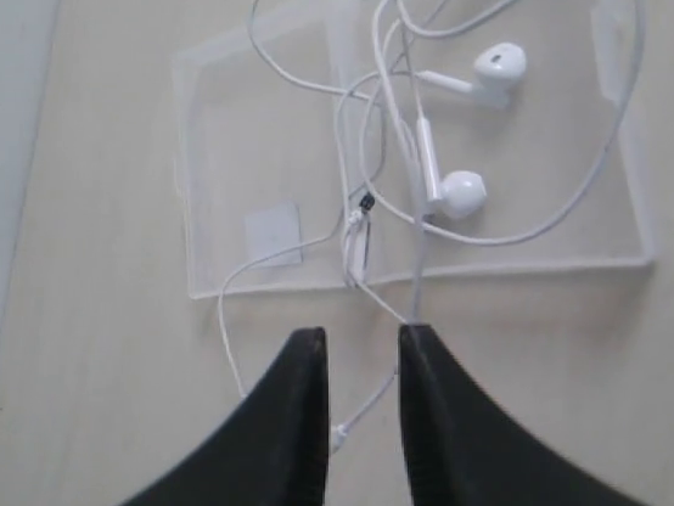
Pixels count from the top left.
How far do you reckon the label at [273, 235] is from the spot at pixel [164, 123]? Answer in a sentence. distance from the label at [273, 235] to the spot at pixel [164, 123] is roughly 96 mm
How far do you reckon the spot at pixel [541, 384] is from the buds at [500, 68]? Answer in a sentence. distance from the spot at pixel [541, 384] to the buds at [500, 68] is roughly 103 mm
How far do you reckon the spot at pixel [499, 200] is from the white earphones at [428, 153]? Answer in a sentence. distance from the spot at pixel [499, 200] to the white earphones at [428, 153] is roughly 31 mm
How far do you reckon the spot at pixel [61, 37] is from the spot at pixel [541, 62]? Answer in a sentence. distance from the spot at pixel [61, 37] to the spot at pixel [541, 62] is roughly 305 mm
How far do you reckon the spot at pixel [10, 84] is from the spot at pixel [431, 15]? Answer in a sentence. distance from the spot at pixel [10, 84] to the spot at pixel [431, 15] is roughly 269 mm
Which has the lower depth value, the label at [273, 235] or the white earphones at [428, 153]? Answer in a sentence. Looking at the label at [273, 235] and the white earphones at [428, 153], the camera sits closer to the white earphones.
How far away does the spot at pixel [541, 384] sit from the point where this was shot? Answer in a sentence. Looking through the camera, the spot at pixel [541, 384] is about 190 mm away.
